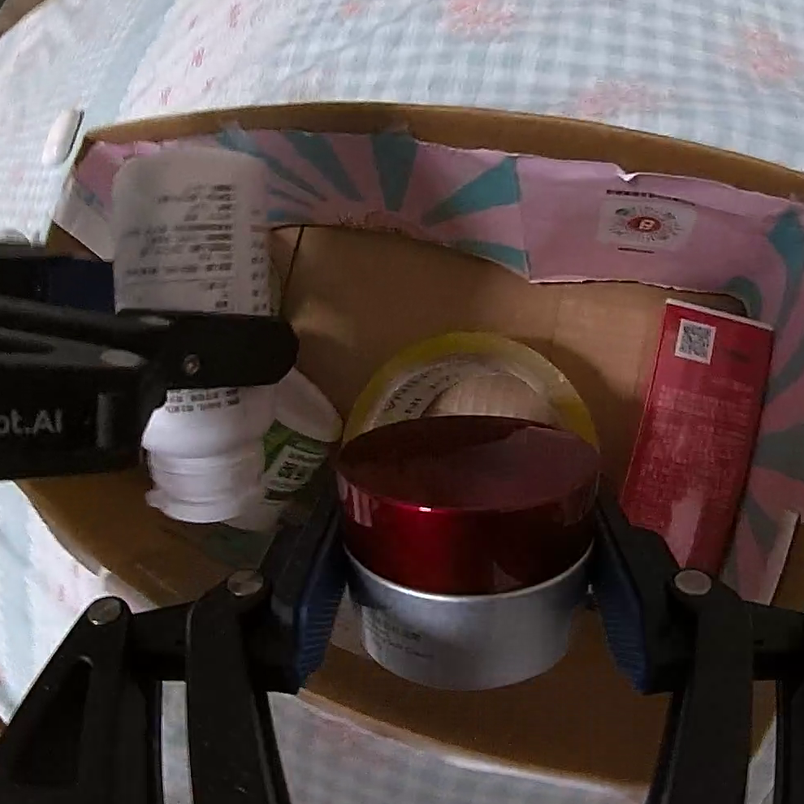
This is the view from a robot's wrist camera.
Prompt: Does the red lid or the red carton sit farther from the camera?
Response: The red carton lies farther out.

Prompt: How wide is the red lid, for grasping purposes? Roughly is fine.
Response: Around 5cm across.

